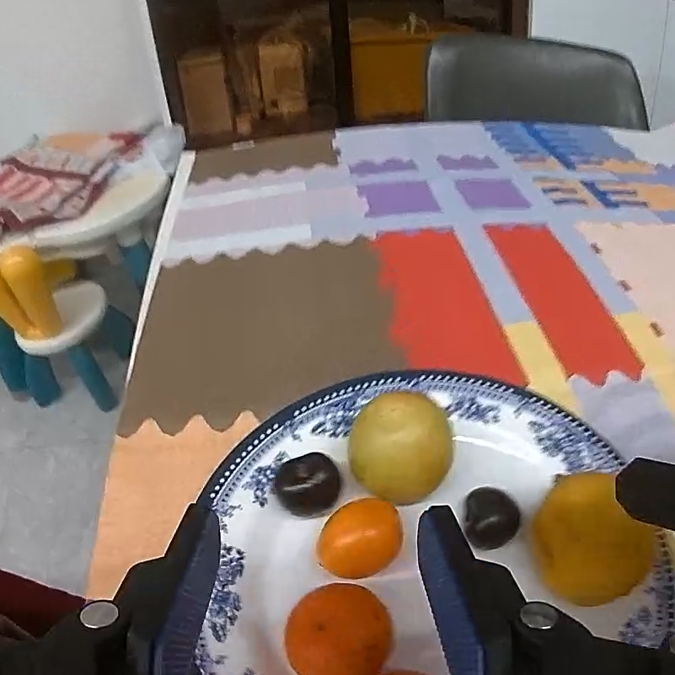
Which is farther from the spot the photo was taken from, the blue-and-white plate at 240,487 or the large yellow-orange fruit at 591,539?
the blue-and-white plate
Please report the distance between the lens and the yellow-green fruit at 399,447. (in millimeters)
212 mm
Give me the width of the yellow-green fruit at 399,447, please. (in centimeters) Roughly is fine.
5 cm
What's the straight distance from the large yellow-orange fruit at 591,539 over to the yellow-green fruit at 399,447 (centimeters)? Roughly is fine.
9 cm
